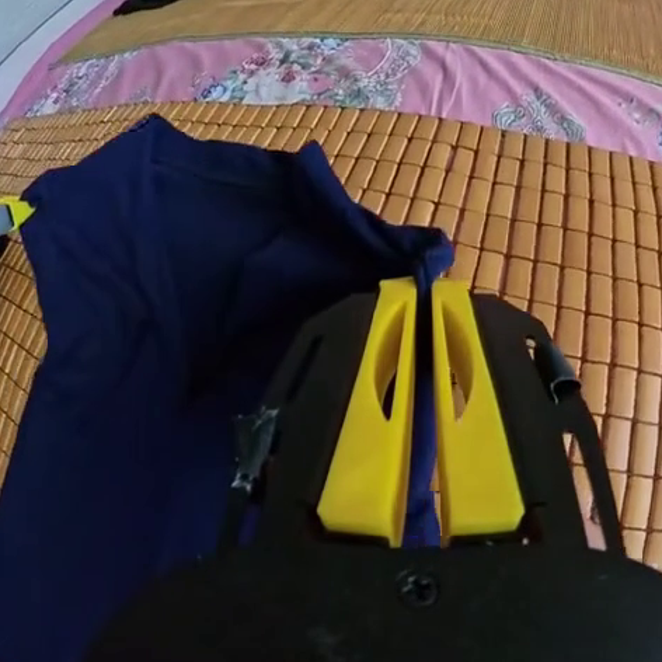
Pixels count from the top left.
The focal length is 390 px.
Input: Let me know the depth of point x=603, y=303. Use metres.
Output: 0.285 m
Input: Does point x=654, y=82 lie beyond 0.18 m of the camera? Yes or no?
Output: yes
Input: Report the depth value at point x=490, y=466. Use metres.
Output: 0.065 m
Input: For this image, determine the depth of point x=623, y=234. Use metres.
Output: 0.299 m
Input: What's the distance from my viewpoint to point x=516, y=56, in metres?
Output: 0.421 m
